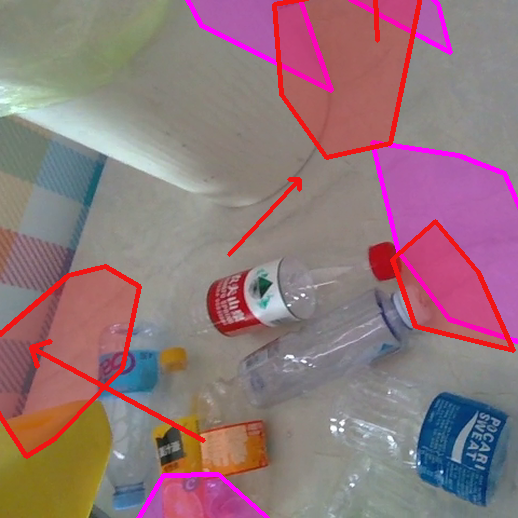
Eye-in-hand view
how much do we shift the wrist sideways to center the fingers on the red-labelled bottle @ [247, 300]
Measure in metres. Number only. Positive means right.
-0.063
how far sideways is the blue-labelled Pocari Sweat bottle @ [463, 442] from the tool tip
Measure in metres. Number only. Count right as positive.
+0.093
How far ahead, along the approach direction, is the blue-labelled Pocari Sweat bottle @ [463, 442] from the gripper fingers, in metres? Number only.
0.119
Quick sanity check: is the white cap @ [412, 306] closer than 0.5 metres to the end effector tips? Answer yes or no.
Yes
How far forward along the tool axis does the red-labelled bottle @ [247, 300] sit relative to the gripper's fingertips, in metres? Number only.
0.272
